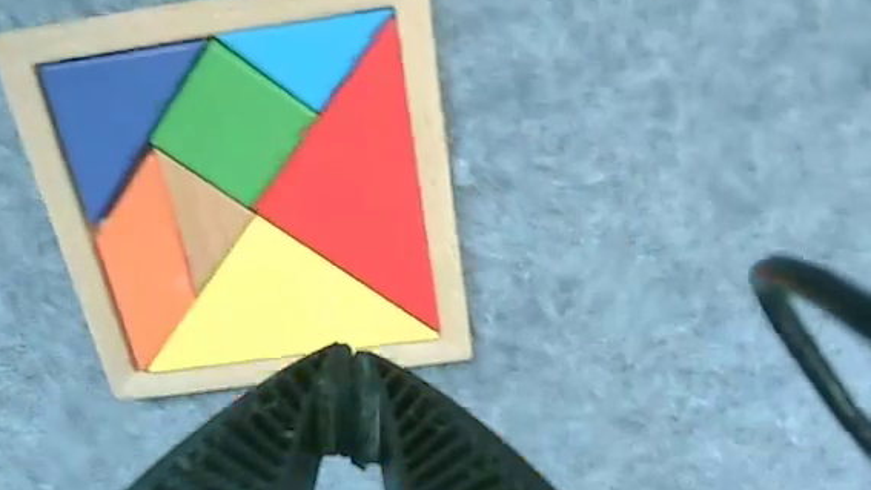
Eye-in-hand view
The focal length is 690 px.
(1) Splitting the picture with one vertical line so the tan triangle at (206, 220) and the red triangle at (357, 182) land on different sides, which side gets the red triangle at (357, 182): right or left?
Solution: right
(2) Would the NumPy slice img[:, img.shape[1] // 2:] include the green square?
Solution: no
